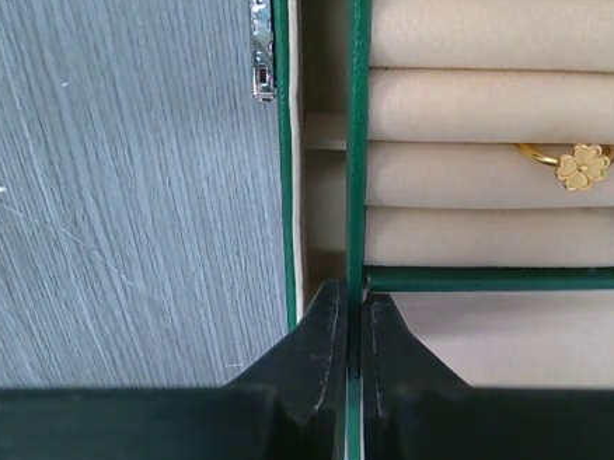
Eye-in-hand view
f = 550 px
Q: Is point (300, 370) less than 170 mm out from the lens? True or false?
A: True
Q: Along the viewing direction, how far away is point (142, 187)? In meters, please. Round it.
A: 0.23
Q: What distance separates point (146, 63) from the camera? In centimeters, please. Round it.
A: 20
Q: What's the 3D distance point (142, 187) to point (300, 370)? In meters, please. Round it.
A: 0.16
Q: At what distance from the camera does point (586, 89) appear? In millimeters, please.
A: 113
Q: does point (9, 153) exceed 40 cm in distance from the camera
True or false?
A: False
